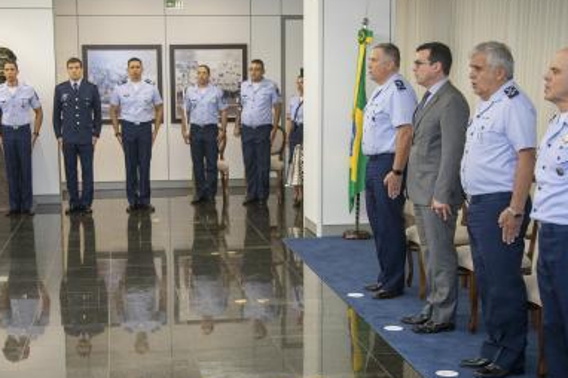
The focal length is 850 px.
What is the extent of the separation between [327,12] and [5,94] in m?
4.46

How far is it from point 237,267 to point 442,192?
9.44 ft

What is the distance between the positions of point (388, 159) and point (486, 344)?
1752 millimetres

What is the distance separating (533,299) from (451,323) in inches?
36.6

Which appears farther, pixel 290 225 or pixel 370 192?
pixel 290 225

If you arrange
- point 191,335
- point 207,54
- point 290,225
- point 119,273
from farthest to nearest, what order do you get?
point 207,54
point 290,225
point 119,273
point 191,335

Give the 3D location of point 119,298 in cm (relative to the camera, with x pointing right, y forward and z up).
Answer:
(-128, 656, -85)

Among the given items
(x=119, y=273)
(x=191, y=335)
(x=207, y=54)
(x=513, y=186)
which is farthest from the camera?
(x=207, y=54)

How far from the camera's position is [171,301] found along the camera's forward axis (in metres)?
6.49

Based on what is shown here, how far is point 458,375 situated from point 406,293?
182cm

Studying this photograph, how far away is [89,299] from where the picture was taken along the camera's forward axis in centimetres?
650

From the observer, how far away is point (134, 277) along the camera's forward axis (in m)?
7.25

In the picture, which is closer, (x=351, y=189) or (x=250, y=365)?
(x=250, y=365)

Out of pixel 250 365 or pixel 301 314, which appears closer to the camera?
pixel 250 365

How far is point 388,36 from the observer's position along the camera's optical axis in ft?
29.5

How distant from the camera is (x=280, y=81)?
44.6 feet

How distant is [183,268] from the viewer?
760 cm

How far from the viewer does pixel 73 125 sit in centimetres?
1085

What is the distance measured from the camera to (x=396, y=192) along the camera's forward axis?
6.05 metres

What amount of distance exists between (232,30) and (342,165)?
16.6 feet

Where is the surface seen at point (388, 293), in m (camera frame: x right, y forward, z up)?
(0.80, 6.52, -0.80)

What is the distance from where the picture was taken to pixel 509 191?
15.2 ft

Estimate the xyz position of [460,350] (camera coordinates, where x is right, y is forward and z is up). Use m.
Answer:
(1.08, 5.29, -1.00)
